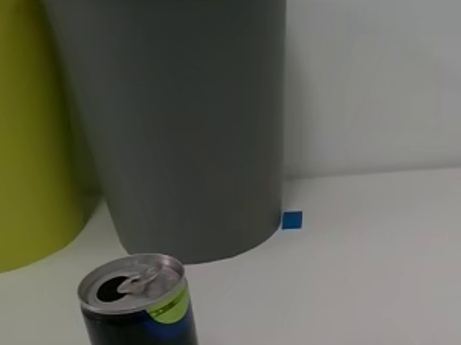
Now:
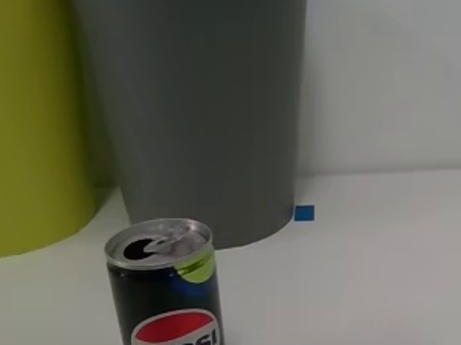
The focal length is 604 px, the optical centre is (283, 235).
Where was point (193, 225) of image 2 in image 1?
[166, 260]
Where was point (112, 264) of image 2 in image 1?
[85, 308]
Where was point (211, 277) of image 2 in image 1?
[185, 314]
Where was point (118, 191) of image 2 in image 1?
[104, 203]
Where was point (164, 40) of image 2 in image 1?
[139, 59]
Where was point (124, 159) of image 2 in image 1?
[107, 176]
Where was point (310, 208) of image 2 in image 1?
[298, 214]
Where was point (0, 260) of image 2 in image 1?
out of view
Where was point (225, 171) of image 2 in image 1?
[208, 186]
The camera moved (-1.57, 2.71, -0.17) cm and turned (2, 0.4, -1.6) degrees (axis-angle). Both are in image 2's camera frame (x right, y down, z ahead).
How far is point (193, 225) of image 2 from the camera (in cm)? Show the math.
Match in image 1: (166, 260)
Lens distortion: small
Corrected for the turn = (166, 260) rotated by (-2, -0.4, 1.6) degrees = (160, 278)
Disparity in y = 278 - 225 = 53 px
Pixels from centre = 278 - 235 = 43 px
Depth = (focal length * move down - pixels from centre * move ahead) / disparity = (604 * 2.71 - 43 * (-0.17)) / 53 = (1636.84 - (-7.31)) / 53 = 1644.15 / 53 = 31.0 cm
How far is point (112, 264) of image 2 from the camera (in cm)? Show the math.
Match in image 1: (85, 308)
Lens distortion: small
Corrected for the turn = (85, 308) rotated by (-2, -0.4, 1.6) degrees = (77, 324)
Disparity in y = 324 - 264 = 60 px
Pixels from centre = 324 - 235 = 89 px
Depth = (focal length * move down - pixels from centre * move ahead) / disparity = (604 * 2.71 - 89 * (-0.17)) / 60 = (1636.84 - (-15.13)) / 60 = 1651.97 / 60 = 27.5 cm
